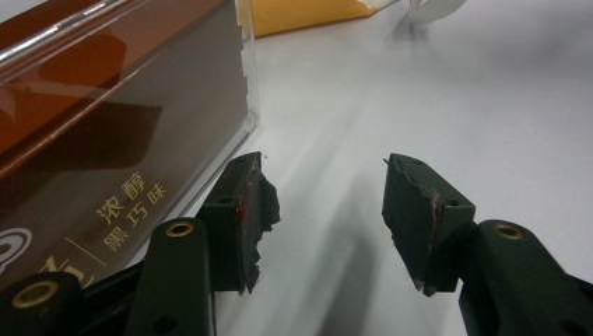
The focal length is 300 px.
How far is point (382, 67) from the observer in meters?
0.180

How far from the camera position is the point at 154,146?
0.301ft

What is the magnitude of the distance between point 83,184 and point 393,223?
0.275 feet

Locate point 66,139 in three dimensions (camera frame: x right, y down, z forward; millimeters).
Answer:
(-50, -6, 66)

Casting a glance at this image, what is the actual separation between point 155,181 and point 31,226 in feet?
0.116

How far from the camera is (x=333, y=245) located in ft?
0.384

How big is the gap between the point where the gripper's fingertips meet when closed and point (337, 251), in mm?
31

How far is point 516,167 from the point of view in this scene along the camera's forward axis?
5.57 inches

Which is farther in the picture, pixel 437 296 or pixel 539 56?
pixel 539 56

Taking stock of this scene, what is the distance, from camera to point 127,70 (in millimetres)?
74

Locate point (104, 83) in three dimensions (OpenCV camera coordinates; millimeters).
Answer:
(-44, -20, 70)

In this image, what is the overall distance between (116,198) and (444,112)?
0.505ft

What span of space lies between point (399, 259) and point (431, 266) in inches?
1.72

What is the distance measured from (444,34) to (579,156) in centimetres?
10.8

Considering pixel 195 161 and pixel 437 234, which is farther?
pixel 195 161

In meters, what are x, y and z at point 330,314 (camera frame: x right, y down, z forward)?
(0.012, 0.050, 0.103)

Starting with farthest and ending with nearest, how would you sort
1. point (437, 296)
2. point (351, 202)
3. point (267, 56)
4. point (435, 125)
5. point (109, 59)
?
point (267, 56)
point (435, 125)
point (351, 202)
point (437, 296)
point (109, 59)

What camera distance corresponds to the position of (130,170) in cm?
8.6

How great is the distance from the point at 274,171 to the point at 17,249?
8.8 centimetres

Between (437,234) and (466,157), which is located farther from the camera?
(466,157)

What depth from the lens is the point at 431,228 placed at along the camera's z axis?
0.071m

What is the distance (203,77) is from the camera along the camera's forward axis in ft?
0.334

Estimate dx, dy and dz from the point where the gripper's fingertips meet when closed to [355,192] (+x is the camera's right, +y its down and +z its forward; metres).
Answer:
(0.016, 0.008, 0.019)

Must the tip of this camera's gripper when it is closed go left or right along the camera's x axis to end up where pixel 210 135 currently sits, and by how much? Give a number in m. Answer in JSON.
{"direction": "left", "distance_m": 0.043}

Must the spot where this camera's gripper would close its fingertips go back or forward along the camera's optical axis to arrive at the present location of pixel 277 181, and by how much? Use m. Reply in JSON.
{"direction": "forward", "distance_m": 0.021}

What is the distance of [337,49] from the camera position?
7.39 inches

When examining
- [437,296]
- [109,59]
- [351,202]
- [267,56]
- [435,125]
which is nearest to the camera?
[109,59]
